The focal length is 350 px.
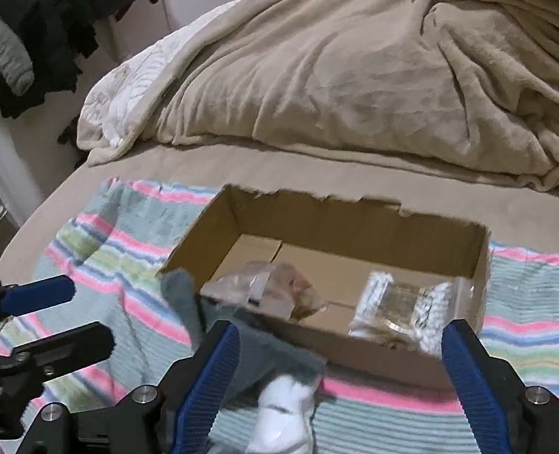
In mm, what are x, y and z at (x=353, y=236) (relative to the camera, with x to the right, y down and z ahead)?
(67, 8, 317)

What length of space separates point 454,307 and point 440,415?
0.084 metres

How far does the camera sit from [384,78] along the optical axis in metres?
0.422

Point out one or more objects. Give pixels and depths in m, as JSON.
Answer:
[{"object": "open cardboard box", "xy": [358, 223], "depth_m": 0.306}, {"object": "white sock", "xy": [284, 420], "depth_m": 0.214}]

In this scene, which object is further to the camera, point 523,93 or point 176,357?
point 523,93

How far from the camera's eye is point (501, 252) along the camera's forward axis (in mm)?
290

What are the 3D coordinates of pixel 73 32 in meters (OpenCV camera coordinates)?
(-1.018, -0.891, 1.259)

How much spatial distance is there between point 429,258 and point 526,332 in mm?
113

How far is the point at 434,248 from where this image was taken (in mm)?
278

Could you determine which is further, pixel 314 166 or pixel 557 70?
pixel 314 166

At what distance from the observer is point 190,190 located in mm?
473

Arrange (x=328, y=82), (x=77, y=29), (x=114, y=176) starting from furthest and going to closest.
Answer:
1. (x=77, y=29)
2. (x=114, y=176)
3. (x=328, y=82)

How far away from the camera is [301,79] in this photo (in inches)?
18.88

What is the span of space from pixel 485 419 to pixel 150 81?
0.789 meters

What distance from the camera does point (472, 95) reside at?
36.5 centimetres

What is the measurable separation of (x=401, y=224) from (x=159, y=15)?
6.758ft

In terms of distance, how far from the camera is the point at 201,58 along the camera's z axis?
643 mm

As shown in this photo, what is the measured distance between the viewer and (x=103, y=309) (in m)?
0.346
